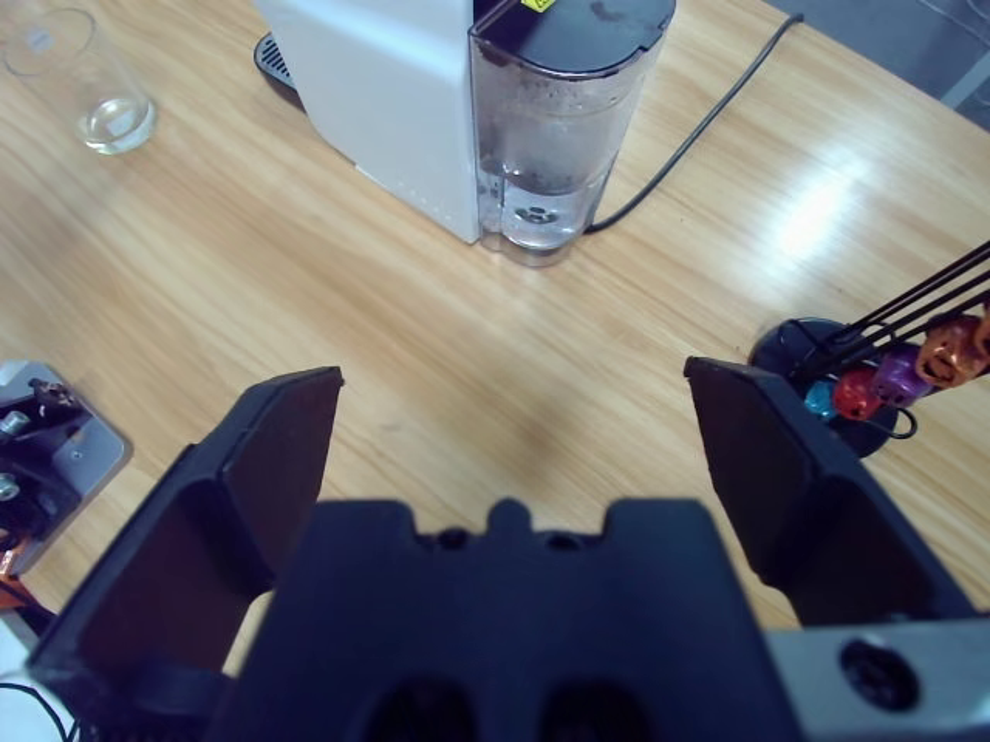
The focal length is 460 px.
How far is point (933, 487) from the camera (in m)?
0.333
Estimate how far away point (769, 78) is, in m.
0.439
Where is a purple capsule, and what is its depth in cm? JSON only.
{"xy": [899, 385], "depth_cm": 24.5}
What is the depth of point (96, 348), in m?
0.341
